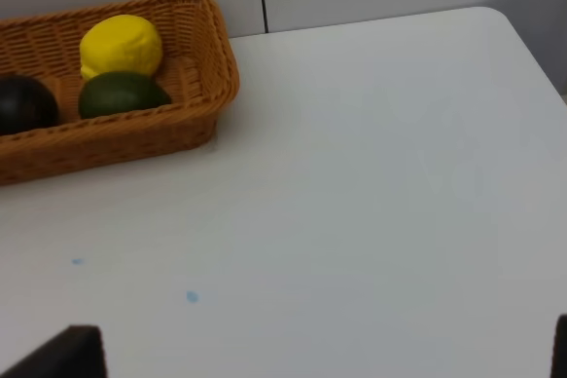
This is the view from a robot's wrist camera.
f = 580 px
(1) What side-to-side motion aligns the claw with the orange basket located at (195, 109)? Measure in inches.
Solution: left: 3.7 inches
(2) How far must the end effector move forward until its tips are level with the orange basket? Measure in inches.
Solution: 14.3 inches
